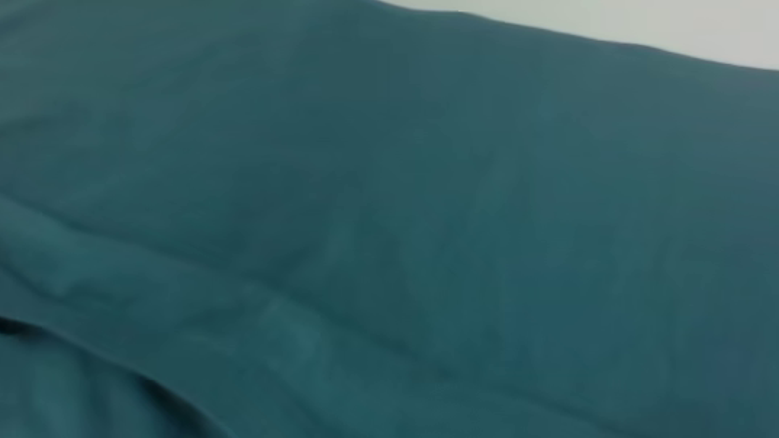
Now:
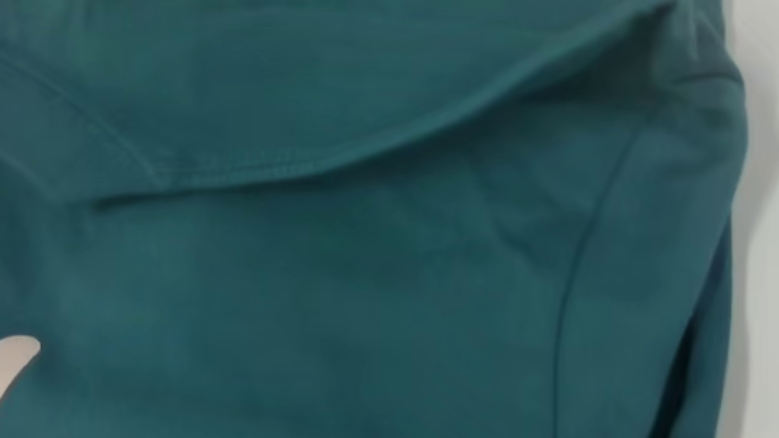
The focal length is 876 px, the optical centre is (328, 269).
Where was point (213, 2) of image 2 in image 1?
[419, 367]
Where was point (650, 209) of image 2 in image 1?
out of view
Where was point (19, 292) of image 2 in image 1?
out of view
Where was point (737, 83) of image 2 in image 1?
out of view
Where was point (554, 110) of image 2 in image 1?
out of view
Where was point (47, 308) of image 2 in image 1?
out of view
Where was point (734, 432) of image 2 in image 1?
out of view
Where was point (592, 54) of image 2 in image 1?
out of view
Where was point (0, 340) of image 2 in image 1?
out of view
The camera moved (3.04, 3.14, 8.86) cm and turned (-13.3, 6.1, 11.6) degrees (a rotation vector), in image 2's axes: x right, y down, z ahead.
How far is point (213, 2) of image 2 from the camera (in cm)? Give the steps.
Same point in image 1: (419, 367)
Lens distortion: small
Corrected for the turn = (419, 367) rotated by (13.3, -6.1, -11.6) degrees = (323, 153)
Parallax in y = 153 − 2 = 151 px
Pixels from centre = 153 − 269 = -116 px
Depth = (focal length × move down − pixels from centre × move ahead) ÷ parallax = (876 × 3.14 − (-116) × 8.86) ÷ 151 = (2750.64 − (-1027.76)) ÷ 151 = 3778.4 ÷ 151 = 25.0 cm
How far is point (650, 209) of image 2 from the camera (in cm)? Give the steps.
Same point in image 1: out of view, so can't triangulate
Depth ≈ 21.6 cm
